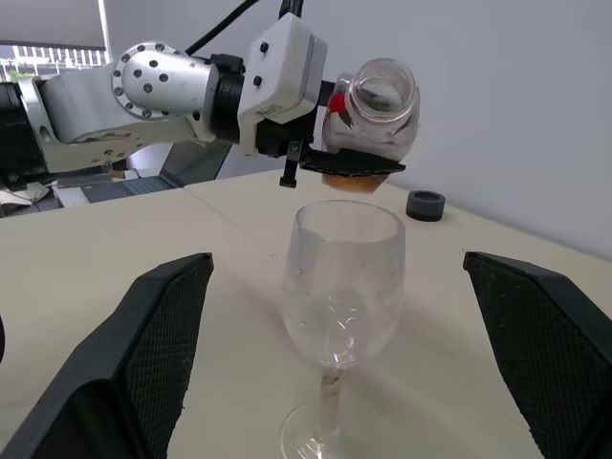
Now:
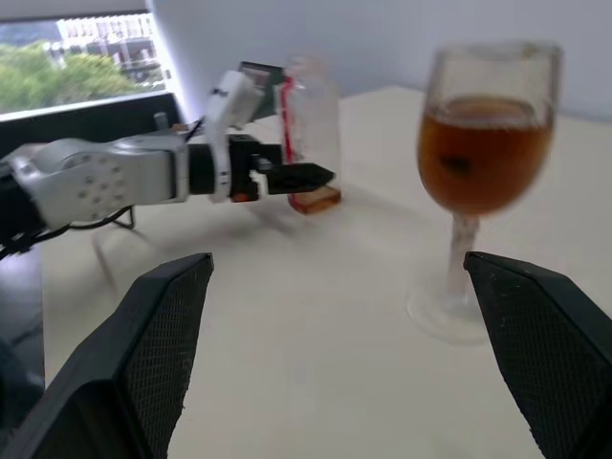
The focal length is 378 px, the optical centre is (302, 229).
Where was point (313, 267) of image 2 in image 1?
[211, 372]
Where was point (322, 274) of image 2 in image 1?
[218, 383]
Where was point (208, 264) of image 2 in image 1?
on the gripper
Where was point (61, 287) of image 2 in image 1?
out of view
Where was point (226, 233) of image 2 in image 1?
hidden
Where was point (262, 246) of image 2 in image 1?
hidden
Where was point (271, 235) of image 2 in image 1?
hidden
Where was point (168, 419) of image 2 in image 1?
on the gripper
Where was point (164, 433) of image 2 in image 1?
on the gripper
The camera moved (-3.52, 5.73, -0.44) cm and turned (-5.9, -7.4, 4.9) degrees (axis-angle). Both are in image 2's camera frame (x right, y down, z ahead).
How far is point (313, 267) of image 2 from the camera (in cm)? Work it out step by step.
Match in image 1: (211, 372)
Lens distortion: small
Corrected for the turn = (211, 372) rotated by (5.9, 7.4, -4.9) degrees = (274, 331)
Disparity in y = 331 − 267 = 64 px
Pixels from centre = 331 − 229 = 102 px
Depth = (focal length × move down − pixels from centre × move ahead) ÷ disparity = (378 × 5.73 − 102 × (-0.44)) ÷ 64 = (2165.94 − (-44.88)) ÷ 64 = 2210.82 ÷ 64 = 34.5 cm
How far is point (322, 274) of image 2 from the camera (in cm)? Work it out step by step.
Match in image 1: (218, 383)
Lens distortion: small
Corrected for the turn = (218, 383) rotated by (5.9, 7.4, -4.9) degrees = (281, 341)
Disparity in y = 341 − 274 = 67 px
Pixels from centre = 341 − 229 = 112 px
Depth = (focal length × move down − pixels from centre × move ahead) ÷ disparity = (378 × 5.73 − 112 × (-0.44)) ÷ 67 = (2165.94 − (-49.28)) ÷ 67 = 2215.22 ÷ 67 = 33.1 cm
